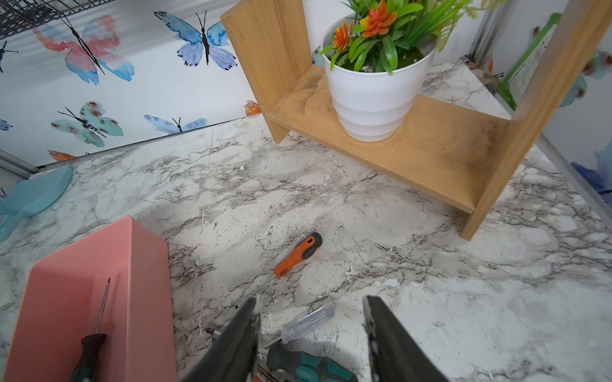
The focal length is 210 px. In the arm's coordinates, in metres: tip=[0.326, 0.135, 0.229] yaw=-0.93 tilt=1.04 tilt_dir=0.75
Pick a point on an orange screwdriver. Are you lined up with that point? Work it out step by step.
Orange screwdriver: pixel (298, 254)
Going straight down, the gripper lands at: (338, 327)
Offset right in the image: about -0.051 m
Offset up in the image: about 0.084 m
Image right, in the arm's axes = (cos(yaw), sin(yaw)) = (cos(-0.93), sin(-0.93)) = (0.598, -0.802)
Image up, in the arm's axes = (-sin(yaw), cos(yaw)) = (0.802, 0.598)
Move = offset right * image right + offset up * image up = -0.051 * (0.598, -0.802) + 0.084 * (0.802, 0.598) = (0.037, 0.091) m
Target = tip + move = (0.326, 0.135) + (0.037, 0.091) = (0.363, 0.226) m
Length of the move = sqrt(0.037^2 + 0.091^2) = 0.098 m
Lined up (within 0.02 m)? 0.098 >= 0.02, so no
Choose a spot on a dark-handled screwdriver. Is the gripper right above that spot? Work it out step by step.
Dark-handled screwdriver: pixel (89, 350)
Going straight down, the gripper lands at: (338, 327)
Offset right in the image: about -0.344 m
Offset up in the image: about -0.028 m
Image right, in the arm's axes = (cos(yaw), sin(yaw)) = (cos(-0.93), sin(-0.93)) = (0.598, -0.802)
Image up, in the arm's axes = (-sin(yaw), cos(yaw)) = (0.802, 0.598)
Move = offset right * image right + offset up * image up = -0.344 * (0.598, -0.802) + (-0.028) * (0.802, 0.598) = (-0.228, 0.259) m
Target = tip + move = (0.326, 0.135) + (-0.228, 0.259) = (0.098, 0.394) m
Length of the move = sqrt((-0.228)^2 + 0.259^2) = 0.345 m
Lined up (within 0.02 m)? 0.345 >= 0.02, so no
